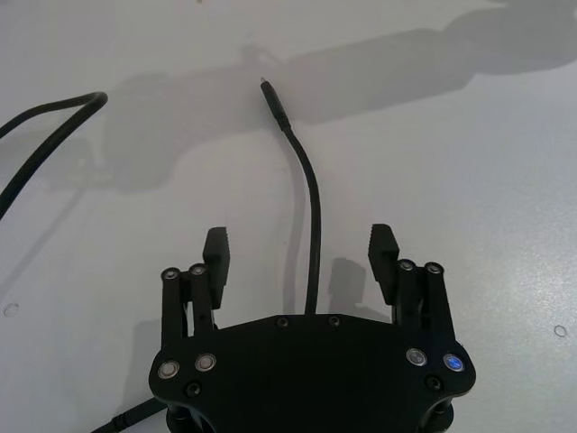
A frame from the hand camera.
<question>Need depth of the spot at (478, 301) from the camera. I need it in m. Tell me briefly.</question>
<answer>The spot at (478, 301) lies at roughly 0.222 metres from the camera.</answer>
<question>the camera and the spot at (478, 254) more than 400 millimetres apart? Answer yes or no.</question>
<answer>no</answer>
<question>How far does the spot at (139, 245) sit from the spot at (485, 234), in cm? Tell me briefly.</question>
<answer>Straight-line distance, the spot at (485, 234) to the spot at (139, 245): 23.8 centimetres.</answer>
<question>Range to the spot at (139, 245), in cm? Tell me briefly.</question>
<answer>In camera coordinates, the spot at (139, 245) has a depth of 24.4 centimetres.</answer>
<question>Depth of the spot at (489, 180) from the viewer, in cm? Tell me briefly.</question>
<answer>The depth of the spot at (489, 180) is 26.2 centimetres.</answer>
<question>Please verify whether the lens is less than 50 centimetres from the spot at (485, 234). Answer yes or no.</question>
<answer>yes</answer>
